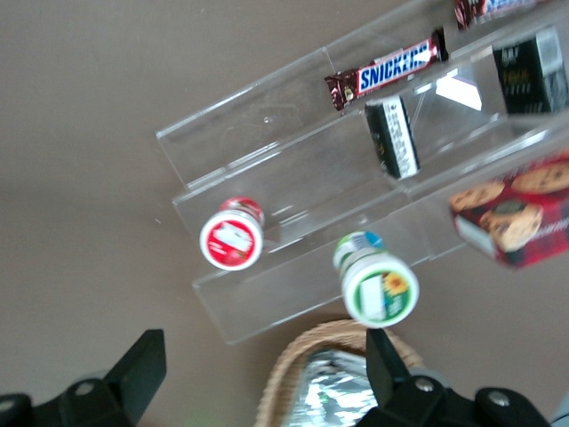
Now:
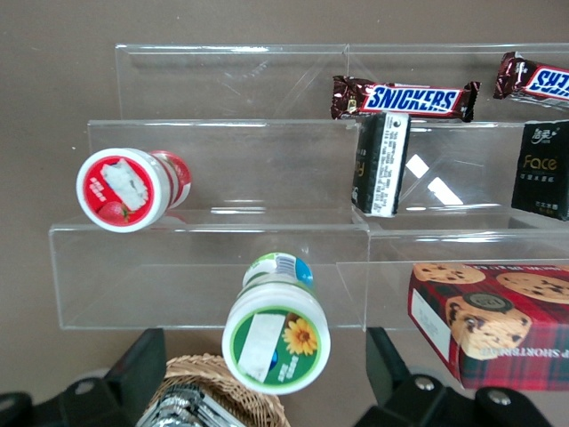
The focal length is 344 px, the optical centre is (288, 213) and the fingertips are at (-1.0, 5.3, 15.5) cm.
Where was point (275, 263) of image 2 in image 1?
[352, 243]
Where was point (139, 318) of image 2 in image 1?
[275, 317]
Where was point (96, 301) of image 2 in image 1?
[242, 318]
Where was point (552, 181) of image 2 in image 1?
[530, 88]
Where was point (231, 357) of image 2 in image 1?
[357, 313]
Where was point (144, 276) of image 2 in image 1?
[265, 289]
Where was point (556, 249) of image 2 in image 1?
[552, 140]
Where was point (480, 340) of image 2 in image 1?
[511, 236]
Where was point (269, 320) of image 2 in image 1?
[370, 282]
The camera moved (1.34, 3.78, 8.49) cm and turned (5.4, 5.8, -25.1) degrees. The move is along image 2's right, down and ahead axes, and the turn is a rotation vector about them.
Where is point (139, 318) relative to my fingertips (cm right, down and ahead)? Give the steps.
Match in image 1: (275, 317)
Lens distortion: small
With the camera's turn undone = (275, 317) rotated by (-5.4, -5.8, 25.1) degrees = (188, 330)
Parallax in x = 188 − 139 = 49 px
Pixels from centre = 188 − 288 = -100 px
Depth = (focal length × move right − pixels from centre × move ahead) / parallax = (344 × 1.34 − (-100) × 8.49) / 49 = (460.96 − (-849)) / 49 = 1309.96 / 49 = 26.7 cm
Right of the camera = (x − centre x) × depth / focal length = (139 − 288) × 26.7 / 344 = -11.6 cm
Down from the camera = (y − centre y) × depth / focal length = (318 − 213) × 26.7 / 344 = 8.1 cm
Offset = (right, down, depth) − fingertips = (-11.6, 8.1, 26.7) − (-1.0, 5.3, 15.5) = (-10.6, 2.8, 11.2) cm
Between the fingers? no
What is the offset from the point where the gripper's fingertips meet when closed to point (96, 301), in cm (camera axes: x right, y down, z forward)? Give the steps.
Match in image 1: (242, 318)
Lens distortion: small
With the camera's turn undone = (242, 318) rotated by (-5.4, -5.8, 25.1) degrees = (155, 317)
Parallax in x = 155 − 96 = 59 px
Pixels from centre = 155 − 288 = -133 px
Depth = (focal length × move right − pixels from centre × move ahead) / parallax = (344 × 1.34 − (-133) × 8.49) / 59 = (460.96 − (-1129.17)) / 59 = 1590.13 / 59 = 27.0 cm
Right of the camera ≈ -15.3 cm
Down from the camera ≈ 6.9 cm
Offset = (right, down, depth) − fingertips = (-15.3, 6.9, 27.0) − (-1.0, 5.3, 15.5) = (-14.3, 1.6, 11.5) cm
Between the fingers? no
